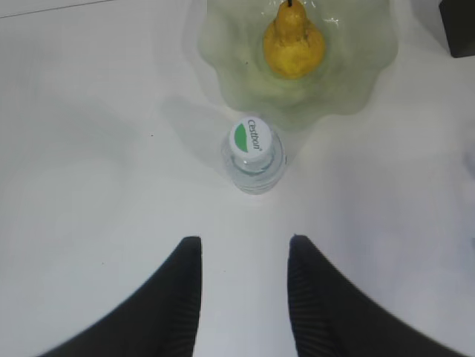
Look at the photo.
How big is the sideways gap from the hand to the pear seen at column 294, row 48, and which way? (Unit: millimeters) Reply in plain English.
The off-center distance of the pear seen at column 294, row 48 from the gripper centerline is 57 millimeters right.

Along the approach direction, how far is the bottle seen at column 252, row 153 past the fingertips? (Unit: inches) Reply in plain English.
The forward offset of the bottle seen at column 252, row 153 from the gripper's fingertips along the gripper's axis is 5.8 inches.

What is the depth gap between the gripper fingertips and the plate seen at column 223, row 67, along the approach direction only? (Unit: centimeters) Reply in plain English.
The forward distance from the fingertips along the approach axis to the plate seen at column 223, row 67 is 34.0 centimeters.

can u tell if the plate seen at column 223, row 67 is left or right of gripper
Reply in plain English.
In the photo, the plate seen at column 223, row 67 is found to the left of the gripper.

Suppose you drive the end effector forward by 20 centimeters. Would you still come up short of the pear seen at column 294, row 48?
Yes

